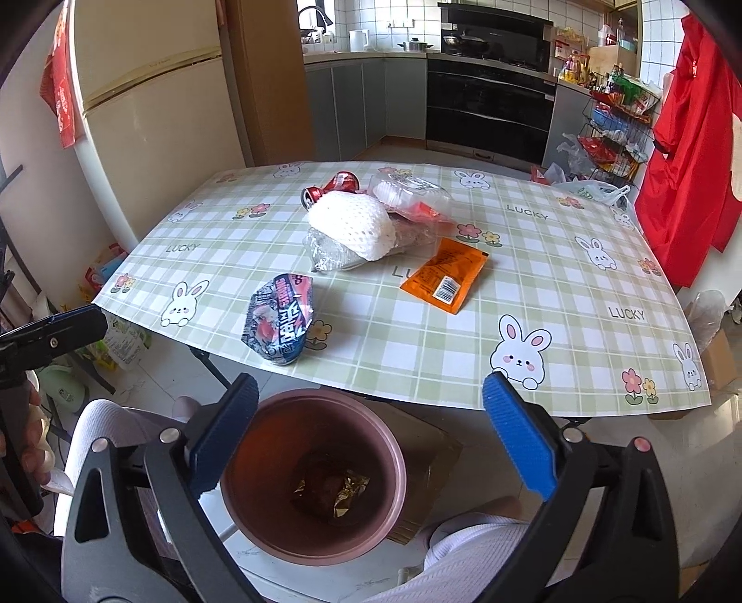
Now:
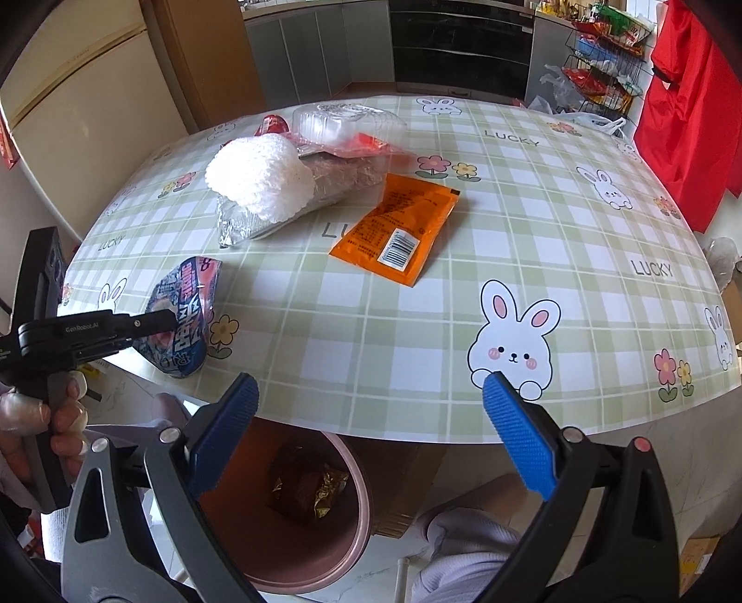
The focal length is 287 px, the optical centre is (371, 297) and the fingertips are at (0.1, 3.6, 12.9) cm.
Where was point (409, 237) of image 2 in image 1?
[453, 282]
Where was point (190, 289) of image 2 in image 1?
[287, 298]
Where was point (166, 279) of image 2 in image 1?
[262, 290]
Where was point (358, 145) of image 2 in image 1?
[420, 212]
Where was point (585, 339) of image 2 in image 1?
[568, 356]
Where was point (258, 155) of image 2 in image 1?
[361, 210]
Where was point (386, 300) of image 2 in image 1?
[439, 321]
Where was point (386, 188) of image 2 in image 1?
[439, 247]
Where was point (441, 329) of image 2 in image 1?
[473, 342]
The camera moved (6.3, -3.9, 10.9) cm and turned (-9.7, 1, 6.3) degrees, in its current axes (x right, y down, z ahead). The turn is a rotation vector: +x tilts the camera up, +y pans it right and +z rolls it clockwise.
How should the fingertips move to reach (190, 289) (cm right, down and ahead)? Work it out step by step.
Match in image 1: (287, 298)
Lens distortion: too large to triangulate
Depth ≈ 22.3 cm
Right of the camera ≈ -16.5 cm
Down from the camera ≈ -0.7 cm
From the fingertips = (right, down, depth) - fingertips = (-16.5, -0.7, 22.3) - (0.1, 3.6, 12.9) = (-16.6, -4.3, 9.4) cm
Would closing now pinch that exact spot? no
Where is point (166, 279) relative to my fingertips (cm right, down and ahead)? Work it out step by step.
Match in image 1: (262, 290)
Lens distortion: too large to triangulate
Depth ≈ 23.8 cm
Right of the camera ≈ -21.0 cm
Down from the camera ≈ -1.8 cm
From the fingertips = (right, down, depth) - fingertips = (-21.0, -1.8, 23.8) - (0.1, 3.6, 12.9) = (-21.1, -5.4, 10.9) cm
Would closing now pinch that exact spot? no
